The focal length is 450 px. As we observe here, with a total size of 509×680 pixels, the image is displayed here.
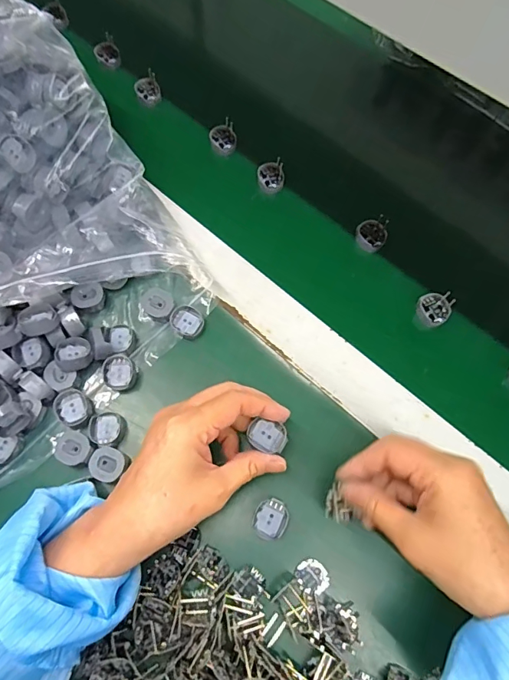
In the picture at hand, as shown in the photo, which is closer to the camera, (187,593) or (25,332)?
(187,593)

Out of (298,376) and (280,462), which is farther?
(298,376)

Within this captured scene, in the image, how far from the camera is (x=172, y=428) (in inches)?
11.07

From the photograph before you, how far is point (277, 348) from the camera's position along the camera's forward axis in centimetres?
39.3

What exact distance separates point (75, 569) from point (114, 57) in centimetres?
52.1

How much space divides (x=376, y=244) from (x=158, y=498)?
0.302 m

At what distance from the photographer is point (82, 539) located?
0.922 feet

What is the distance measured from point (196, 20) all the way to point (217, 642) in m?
0.947

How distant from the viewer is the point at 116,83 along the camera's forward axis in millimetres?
507

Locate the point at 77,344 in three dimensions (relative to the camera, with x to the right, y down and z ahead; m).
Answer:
(-0.149, 0.004, 0.382)

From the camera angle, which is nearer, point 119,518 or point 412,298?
point 119,518

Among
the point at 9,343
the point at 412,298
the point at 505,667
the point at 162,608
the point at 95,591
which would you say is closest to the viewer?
the point at 505,667

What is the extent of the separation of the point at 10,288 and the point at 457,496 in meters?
0.333

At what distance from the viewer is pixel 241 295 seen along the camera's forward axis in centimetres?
40.9

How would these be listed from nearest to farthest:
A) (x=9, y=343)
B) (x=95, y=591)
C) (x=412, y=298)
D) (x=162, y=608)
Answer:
1. (x=95, y=591)
2. (x=162, y=608)
3. (x=9, y=343)
4. (x=412, y=298)

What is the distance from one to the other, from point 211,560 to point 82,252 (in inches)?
10.31

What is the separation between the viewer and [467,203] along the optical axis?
623 mm

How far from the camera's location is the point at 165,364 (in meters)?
0.391

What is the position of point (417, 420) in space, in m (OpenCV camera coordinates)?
(0.134, 0.066, 0.372)

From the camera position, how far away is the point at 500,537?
0.255m

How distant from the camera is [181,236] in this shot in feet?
1.369

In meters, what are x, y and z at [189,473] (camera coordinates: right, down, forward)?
(-0.040, 0.083, 0.283)

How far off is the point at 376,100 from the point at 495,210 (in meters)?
0.218
